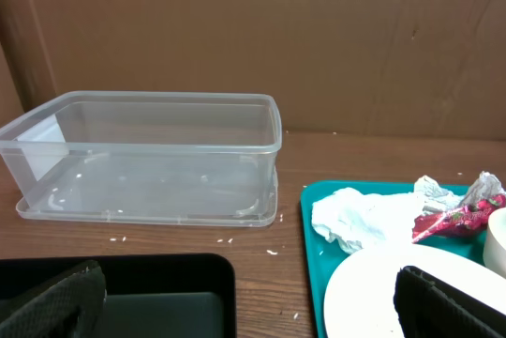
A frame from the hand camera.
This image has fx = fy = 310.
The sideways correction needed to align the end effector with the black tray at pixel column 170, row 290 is 3.0 inches left.
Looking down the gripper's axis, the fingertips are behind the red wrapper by 7.7 inches.
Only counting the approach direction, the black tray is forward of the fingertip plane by 5.3 inches.
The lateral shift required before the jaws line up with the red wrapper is 8.9 inches right.
